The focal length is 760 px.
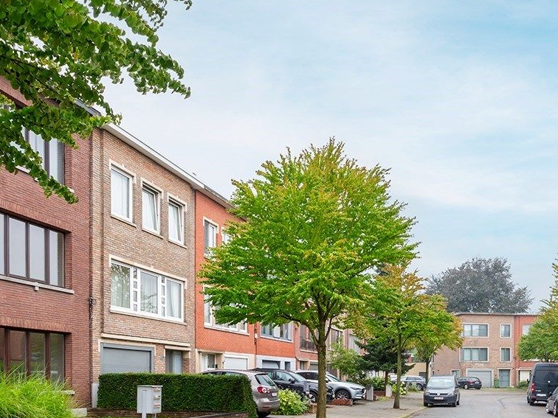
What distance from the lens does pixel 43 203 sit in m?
20.9

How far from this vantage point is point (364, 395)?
3929 centimetres

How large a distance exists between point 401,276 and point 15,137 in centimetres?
2956

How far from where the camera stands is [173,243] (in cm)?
2879

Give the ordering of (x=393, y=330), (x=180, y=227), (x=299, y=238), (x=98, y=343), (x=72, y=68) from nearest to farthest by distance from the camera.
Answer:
(x=72, y=68), (x=299, y=238), (x=98, y=343), (x=180, y=227), (x=393, y=330)

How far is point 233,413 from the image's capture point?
1879 centimetres

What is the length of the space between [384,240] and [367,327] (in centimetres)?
951

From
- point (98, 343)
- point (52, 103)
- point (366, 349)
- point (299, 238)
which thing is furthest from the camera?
point (366, 349)

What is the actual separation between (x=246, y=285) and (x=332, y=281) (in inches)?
87.3

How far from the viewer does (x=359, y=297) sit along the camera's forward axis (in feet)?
63.9

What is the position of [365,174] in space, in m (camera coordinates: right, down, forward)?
(2.32, -0.91, 20.28)

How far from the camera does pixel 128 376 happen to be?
21917 millimetres

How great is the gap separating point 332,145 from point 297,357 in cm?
2648

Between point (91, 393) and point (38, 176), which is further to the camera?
point (91, 393)

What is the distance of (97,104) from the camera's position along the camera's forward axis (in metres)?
7.10

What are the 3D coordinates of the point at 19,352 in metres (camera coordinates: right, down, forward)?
(-6.60, 3.68, 19.62)

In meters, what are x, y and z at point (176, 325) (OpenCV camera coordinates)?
(-3.87, 4.43, 28.71)

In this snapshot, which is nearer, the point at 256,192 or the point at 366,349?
the point at 256,192

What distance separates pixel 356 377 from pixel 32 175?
40.7m

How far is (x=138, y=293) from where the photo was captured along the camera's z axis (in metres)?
26.0

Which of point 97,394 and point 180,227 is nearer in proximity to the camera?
point 97,394

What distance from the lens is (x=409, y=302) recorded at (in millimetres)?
34474

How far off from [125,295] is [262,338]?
14810mm
